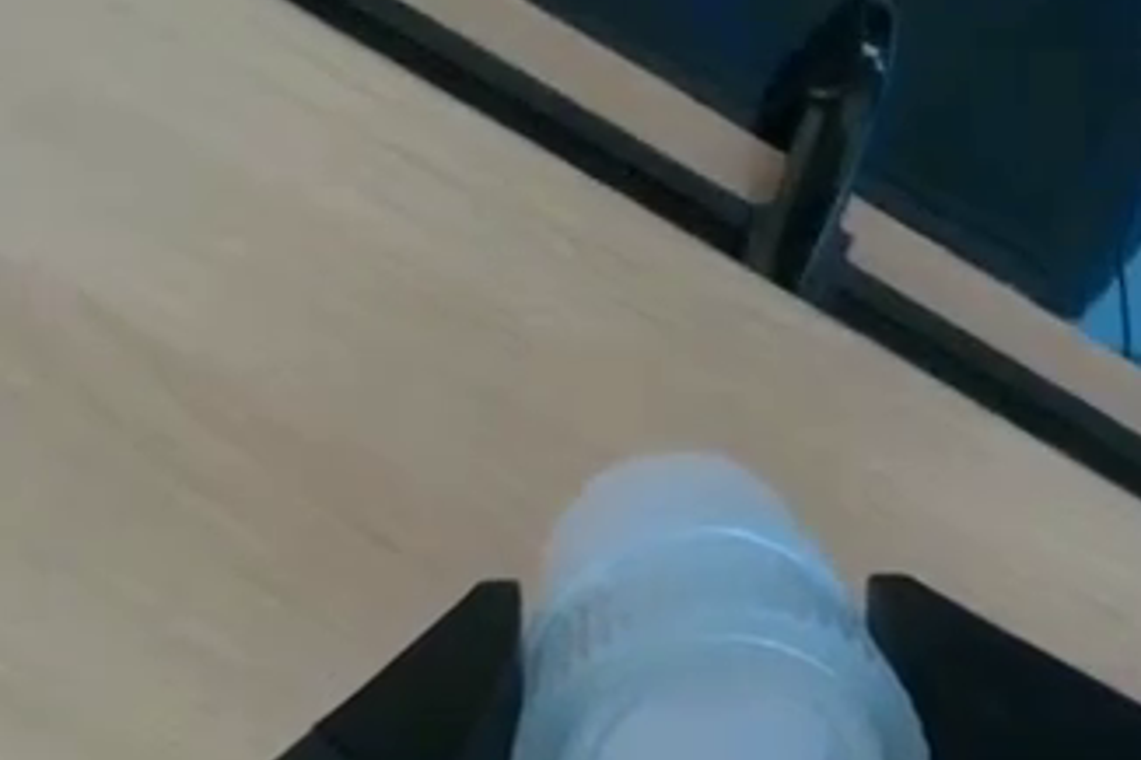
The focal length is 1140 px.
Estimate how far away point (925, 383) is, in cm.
16.1
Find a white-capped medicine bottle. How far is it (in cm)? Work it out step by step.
Location: (712, 726)
Endpoints: (519, 721), (922, 721)
Size in pixels = 922 − 519 = 403 px
Actual size ≈ 2.9 cm
Distance from the camera = focal length × actual size / size in pixels = 1140 × 2.9 / 403 = 8.2 cm
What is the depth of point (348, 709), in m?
0.08
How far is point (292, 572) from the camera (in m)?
0.16
